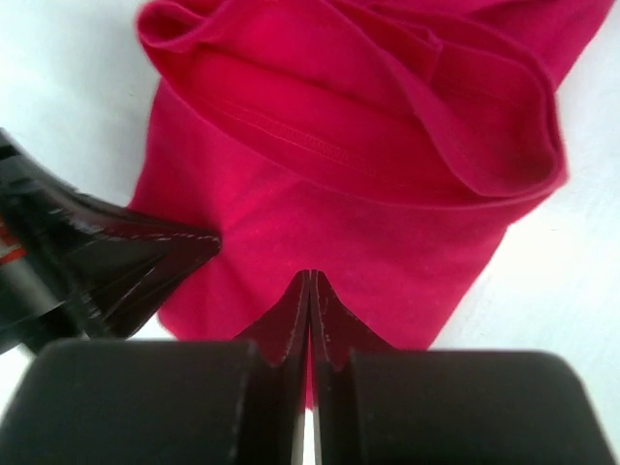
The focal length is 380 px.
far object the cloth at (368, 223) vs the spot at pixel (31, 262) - the cloth at (368, 223)
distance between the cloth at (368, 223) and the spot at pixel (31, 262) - 7 inches
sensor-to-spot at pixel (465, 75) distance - 8 inches
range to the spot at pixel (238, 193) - 10 inches
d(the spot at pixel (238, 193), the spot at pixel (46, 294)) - 5 inches
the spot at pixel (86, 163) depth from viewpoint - 10 inches
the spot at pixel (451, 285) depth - 9 inches
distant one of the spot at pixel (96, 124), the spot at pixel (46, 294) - the spot at pixel (96, 124)
